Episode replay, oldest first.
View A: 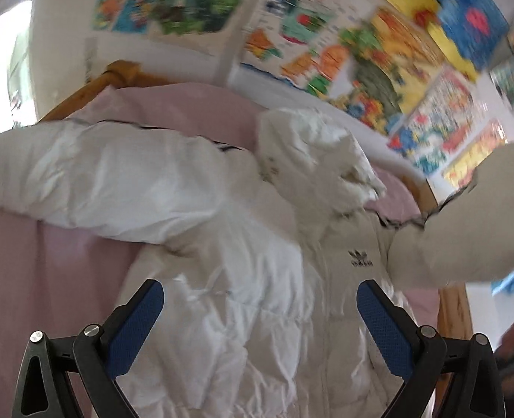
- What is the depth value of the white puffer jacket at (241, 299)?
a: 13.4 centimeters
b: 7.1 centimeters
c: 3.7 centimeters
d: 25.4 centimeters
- d
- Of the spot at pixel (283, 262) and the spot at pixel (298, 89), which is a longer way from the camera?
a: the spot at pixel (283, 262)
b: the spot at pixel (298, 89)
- b
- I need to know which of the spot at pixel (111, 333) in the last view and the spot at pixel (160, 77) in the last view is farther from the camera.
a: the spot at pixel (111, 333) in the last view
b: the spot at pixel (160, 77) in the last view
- b
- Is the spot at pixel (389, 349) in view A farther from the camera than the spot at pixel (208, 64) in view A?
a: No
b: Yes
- a
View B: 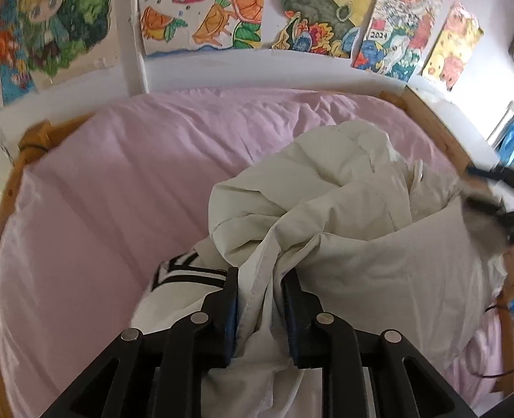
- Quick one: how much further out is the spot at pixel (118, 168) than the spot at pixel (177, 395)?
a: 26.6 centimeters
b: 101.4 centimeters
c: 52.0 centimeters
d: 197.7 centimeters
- a
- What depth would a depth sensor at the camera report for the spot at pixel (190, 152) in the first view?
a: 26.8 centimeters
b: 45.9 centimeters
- a
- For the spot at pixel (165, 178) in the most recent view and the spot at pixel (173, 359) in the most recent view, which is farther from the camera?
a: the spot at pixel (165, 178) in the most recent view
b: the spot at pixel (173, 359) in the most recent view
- a
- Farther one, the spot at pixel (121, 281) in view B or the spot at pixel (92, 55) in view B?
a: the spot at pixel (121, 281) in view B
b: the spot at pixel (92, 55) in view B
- b
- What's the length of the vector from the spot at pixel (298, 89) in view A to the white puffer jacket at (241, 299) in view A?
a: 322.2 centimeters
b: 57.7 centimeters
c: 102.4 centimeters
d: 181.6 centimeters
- b
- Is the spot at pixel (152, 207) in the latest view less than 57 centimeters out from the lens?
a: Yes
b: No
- a
